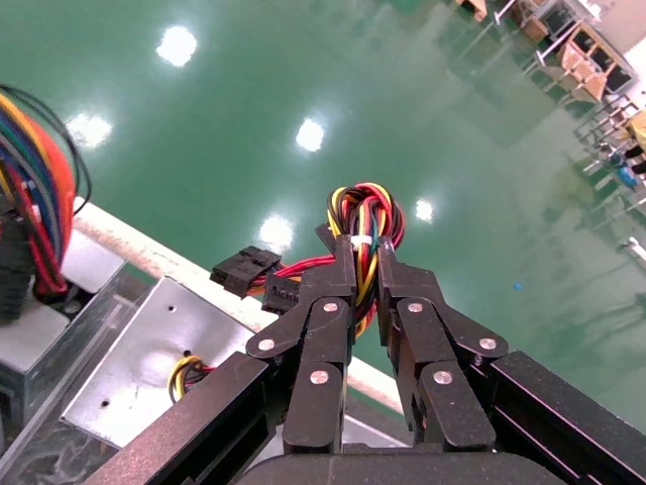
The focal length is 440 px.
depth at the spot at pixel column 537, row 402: 8.3 cm
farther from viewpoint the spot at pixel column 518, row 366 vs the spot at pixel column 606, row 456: The spot at pixel column 518, row 366
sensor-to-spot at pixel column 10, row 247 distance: 22.3 cm
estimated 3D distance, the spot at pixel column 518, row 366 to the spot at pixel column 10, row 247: 23.9 cm
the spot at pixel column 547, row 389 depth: 8.5 cm
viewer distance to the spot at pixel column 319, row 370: 9.0 cm
